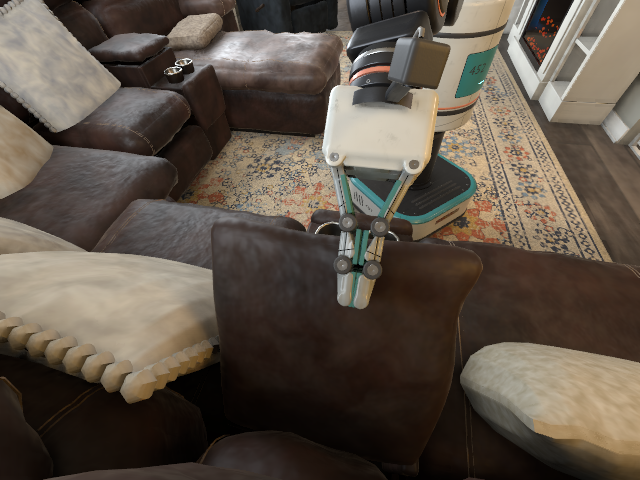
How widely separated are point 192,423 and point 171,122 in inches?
51.52

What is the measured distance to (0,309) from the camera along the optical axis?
0.298 m

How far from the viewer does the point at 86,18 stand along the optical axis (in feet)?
4.623

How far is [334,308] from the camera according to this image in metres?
0.280

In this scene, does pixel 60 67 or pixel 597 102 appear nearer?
pixel 60 67

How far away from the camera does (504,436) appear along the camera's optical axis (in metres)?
0.444

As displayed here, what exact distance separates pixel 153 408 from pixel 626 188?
6.964 ft

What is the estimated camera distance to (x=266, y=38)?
1793 mm

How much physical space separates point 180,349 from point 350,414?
207mm

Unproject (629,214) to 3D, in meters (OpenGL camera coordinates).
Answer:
(1.457, 0.120, -1.327)

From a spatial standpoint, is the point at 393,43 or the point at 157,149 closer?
the point at 393,43

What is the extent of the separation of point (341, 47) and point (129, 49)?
119.7cm

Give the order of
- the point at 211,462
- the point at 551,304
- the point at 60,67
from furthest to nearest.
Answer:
1. the point at 60,67
2. the point at 551,304
3. the point at 211,462

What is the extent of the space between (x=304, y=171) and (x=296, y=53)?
671 mm

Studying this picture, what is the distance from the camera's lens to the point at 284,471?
263 mm

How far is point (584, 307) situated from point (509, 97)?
2.064 meters

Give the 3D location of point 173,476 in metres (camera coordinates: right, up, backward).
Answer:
(-0.064, -0.104, -0.124)

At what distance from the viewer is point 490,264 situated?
0.669 meters

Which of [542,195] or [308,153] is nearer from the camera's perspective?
[542,195]

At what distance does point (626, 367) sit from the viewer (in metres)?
0.422

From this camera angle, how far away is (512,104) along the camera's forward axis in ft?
6.533

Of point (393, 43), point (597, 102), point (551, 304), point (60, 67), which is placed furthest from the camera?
point (597, 102)

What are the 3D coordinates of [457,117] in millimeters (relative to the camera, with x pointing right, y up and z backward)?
(443, 395, -909)
